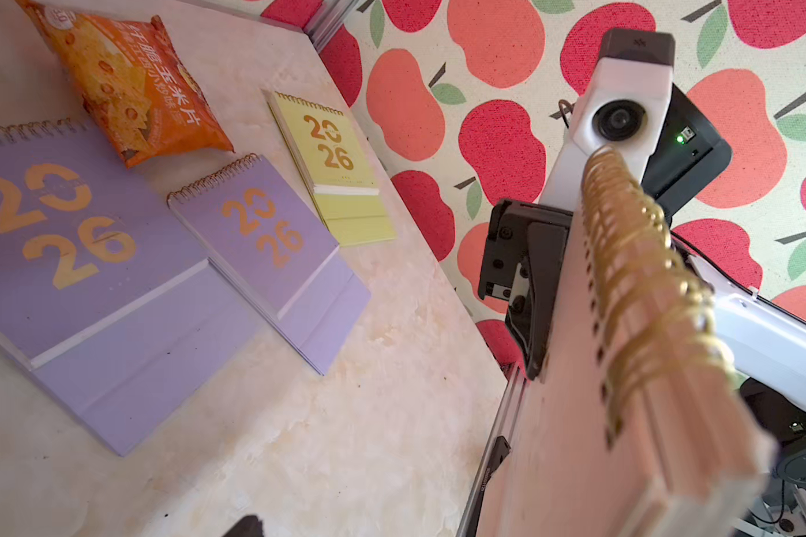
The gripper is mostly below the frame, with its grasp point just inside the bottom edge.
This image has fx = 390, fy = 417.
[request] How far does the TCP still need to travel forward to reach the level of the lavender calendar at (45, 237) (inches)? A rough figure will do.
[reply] 8
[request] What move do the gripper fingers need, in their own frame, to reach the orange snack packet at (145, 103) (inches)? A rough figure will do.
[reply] 10 to the left / 3 up / 12 forward
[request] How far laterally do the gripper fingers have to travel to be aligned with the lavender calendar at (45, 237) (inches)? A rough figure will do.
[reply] 11 to the left
